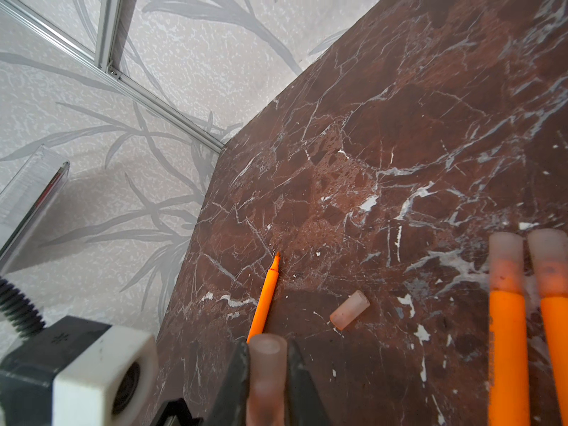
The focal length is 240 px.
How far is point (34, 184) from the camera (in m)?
0.471
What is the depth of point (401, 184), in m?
0.237
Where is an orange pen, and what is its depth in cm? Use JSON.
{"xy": [273, 272], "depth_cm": 32.0}
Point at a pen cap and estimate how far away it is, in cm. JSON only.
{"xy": [505, 244], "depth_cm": 14.9}
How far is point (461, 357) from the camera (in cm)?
15.4
